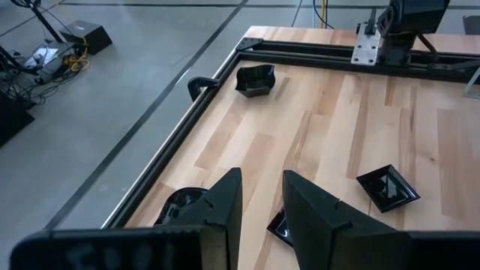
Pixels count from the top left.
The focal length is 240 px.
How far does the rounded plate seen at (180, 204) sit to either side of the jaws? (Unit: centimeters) left by 11.1 centimeters
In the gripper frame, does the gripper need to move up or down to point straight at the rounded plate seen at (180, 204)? down
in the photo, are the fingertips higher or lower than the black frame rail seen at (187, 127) lower
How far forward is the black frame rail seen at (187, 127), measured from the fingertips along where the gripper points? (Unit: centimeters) around 40.0 centimeters
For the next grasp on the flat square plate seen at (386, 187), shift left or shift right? right
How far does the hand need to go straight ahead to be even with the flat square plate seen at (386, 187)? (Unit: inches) around 8.7 inches
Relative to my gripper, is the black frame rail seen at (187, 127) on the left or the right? left
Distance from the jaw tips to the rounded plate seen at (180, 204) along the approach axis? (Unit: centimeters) around 23.6 centimeters
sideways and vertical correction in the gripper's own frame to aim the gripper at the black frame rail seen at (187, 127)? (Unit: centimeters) left by 12.8 centimeters / down by 10.4 centimeters
